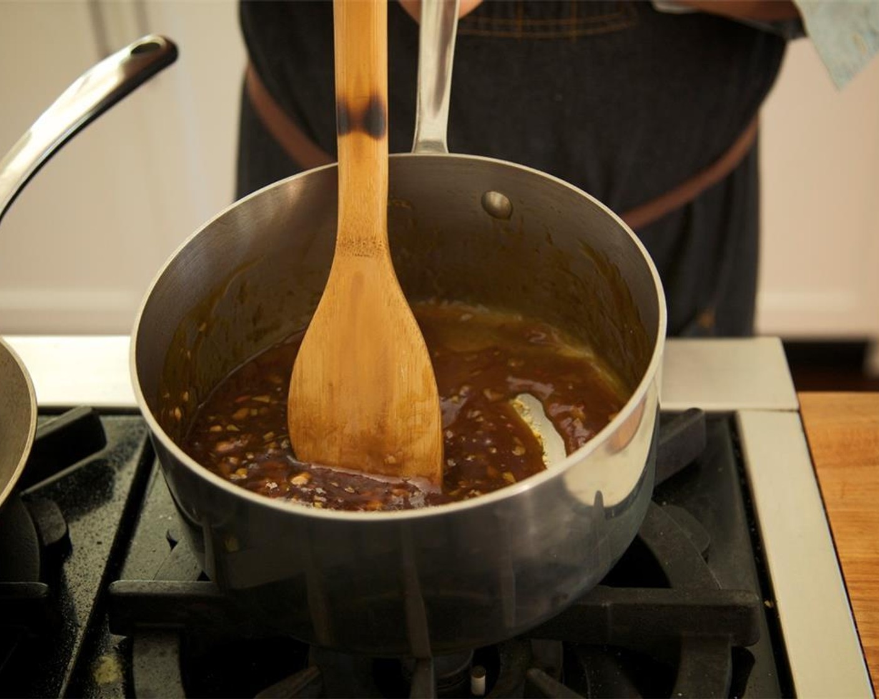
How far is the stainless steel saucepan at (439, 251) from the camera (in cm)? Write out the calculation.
Edge pixels: (130, 374), (662, 374)
Real size ≈ 28.8 cm
Size in the image = 662 − 130 = 532 px
Focal length ≈ 1070 px
Distance from the camera = focal length × real size ÷ size in the image = 1070 × 28.8 ÷ 532 = 57.9 cm
